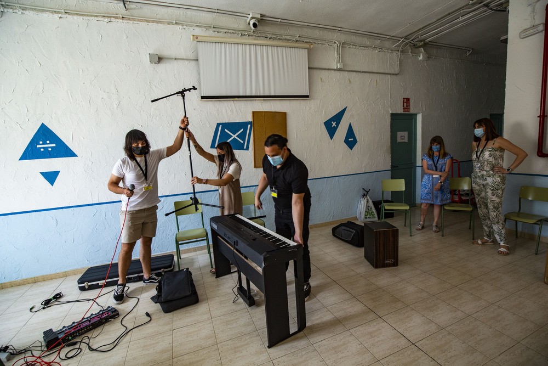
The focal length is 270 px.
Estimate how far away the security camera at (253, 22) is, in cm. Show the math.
Edges: (253, 12), (253, 30)
Physical size ≈ 24.0 cm
Size in the image = 30 - 12 = 18 px
Depth = focal length * physical size / size in the image = 270 * 24.0 / 18 = 360.0 cm
